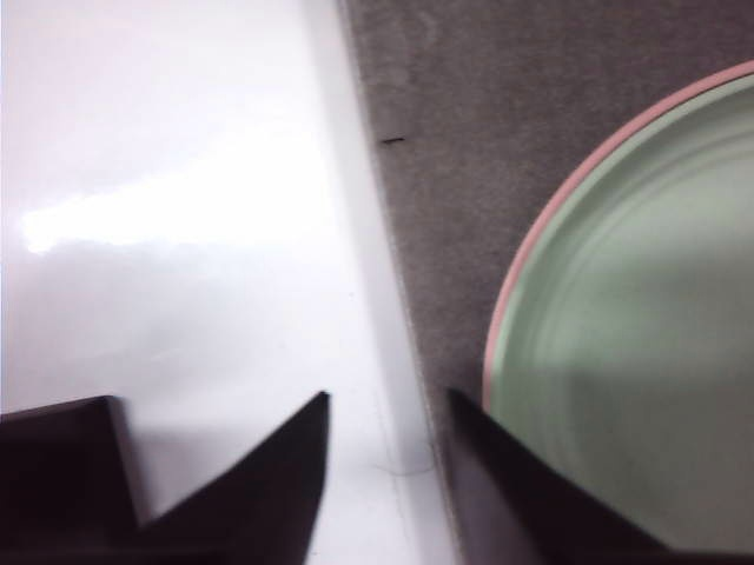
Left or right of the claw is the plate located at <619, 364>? right
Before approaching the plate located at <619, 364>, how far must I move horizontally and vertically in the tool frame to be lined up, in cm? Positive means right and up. 8.0, -2.2
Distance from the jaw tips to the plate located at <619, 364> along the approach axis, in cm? 5.8
